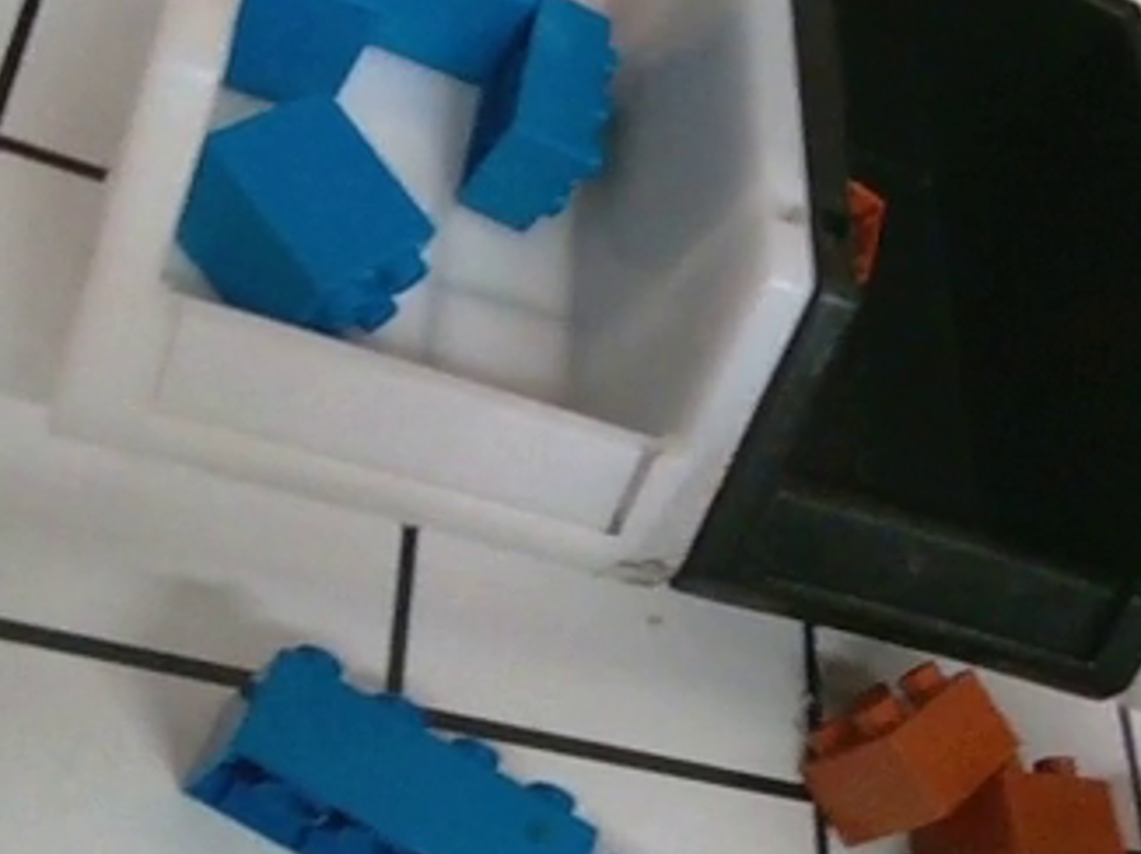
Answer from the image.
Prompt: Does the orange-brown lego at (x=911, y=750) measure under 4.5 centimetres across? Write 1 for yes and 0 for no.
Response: 1

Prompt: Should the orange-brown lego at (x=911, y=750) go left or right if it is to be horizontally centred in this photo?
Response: left

